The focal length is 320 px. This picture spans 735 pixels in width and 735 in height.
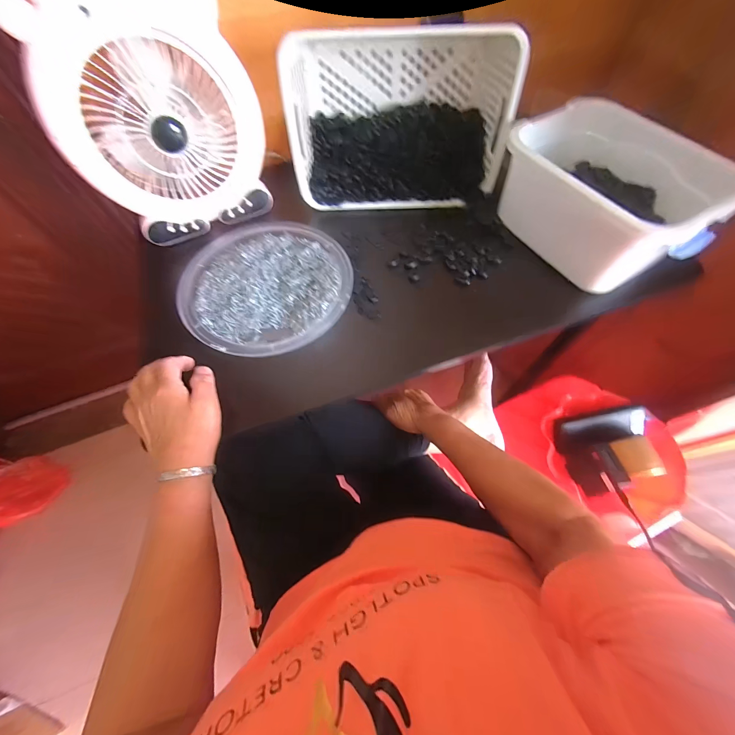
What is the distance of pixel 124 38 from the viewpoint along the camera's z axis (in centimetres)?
33.4

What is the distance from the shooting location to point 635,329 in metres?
0.712

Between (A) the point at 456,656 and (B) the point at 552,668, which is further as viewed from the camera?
(A) the point at 456,656

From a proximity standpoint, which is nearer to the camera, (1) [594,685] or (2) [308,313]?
(1) [594,685]

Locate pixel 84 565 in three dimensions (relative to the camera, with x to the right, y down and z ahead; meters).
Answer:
(-0.929, 0.649, 1.036)

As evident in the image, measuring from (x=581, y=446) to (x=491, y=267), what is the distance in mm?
354

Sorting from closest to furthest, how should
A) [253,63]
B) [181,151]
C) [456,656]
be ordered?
[456,656], [181,151], [253,63]

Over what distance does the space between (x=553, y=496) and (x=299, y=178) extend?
55.7 cm

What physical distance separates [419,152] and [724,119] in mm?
464

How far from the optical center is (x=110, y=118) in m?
0.376

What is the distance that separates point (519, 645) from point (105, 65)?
0.617 meters

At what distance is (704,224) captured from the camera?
35.9cm

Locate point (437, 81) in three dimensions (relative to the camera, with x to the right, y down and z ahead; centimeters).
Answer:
(10.8, -44.5, 49.2)

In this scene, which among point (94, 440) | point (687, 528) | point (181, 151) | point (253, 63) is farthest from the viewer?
point (94, 440)

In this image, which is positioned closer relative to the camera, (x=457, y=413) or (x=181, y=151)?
(x=181, y=151)

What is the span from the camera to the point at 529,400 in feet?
2.262

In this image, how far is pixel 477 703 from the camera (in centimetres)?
14.7

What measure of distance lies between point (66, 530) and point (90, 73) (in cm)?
130.9

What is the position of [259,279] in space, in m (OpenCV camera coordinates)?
(-0.154, -0.126, 0.453)

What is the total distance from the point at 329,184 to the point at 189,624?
594 mm

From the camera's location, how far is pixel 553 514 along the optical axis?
0.318m

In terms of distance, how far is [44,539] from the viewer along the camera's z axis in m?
1.010

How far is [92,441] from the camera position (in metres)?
1.127
